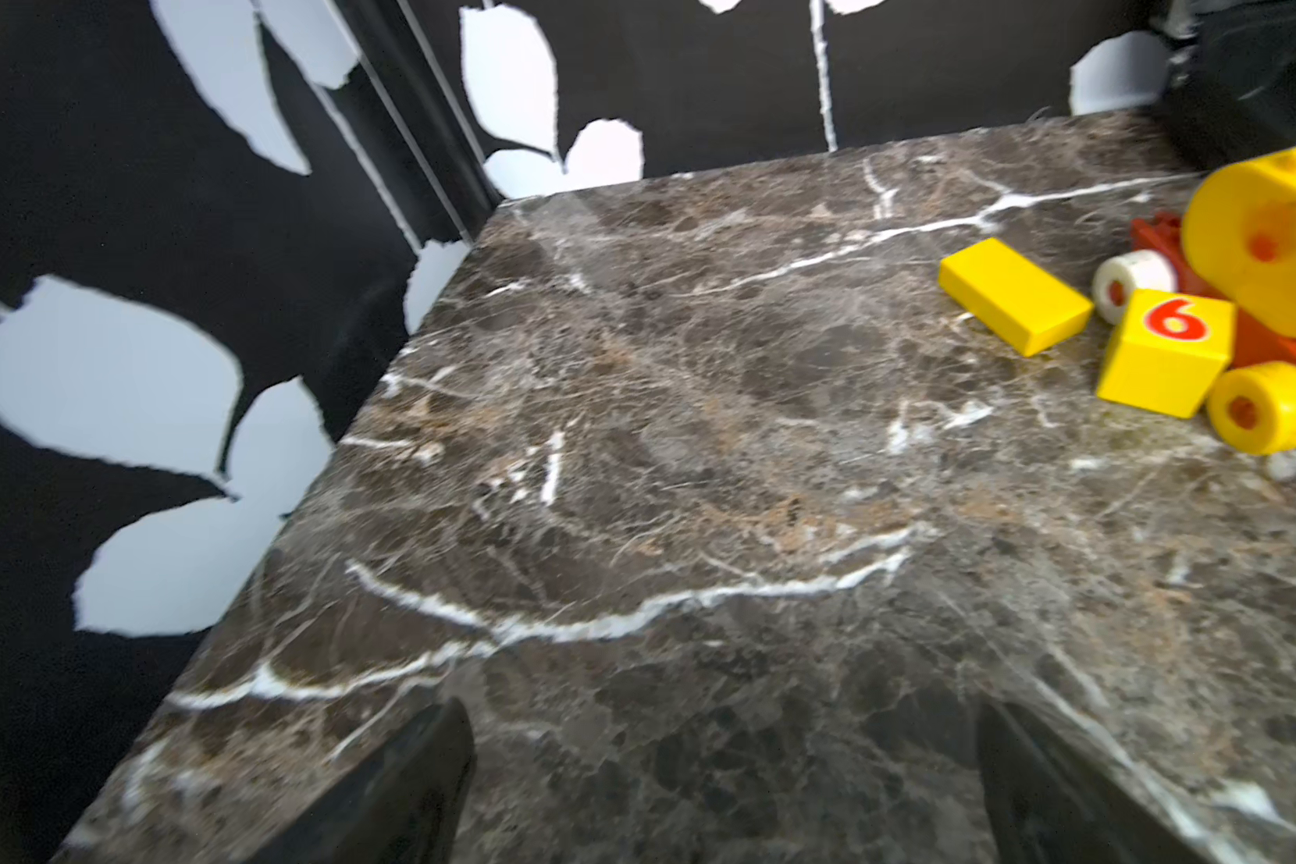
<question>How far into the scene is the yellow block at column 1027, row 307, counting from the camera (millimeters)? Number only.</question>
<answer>219</answer>
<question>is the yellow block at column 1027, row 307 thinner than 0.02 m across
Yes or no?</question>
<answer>no</answer>
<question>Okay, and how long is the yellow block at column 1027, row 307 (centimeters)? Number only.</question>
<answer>6.2</answer>
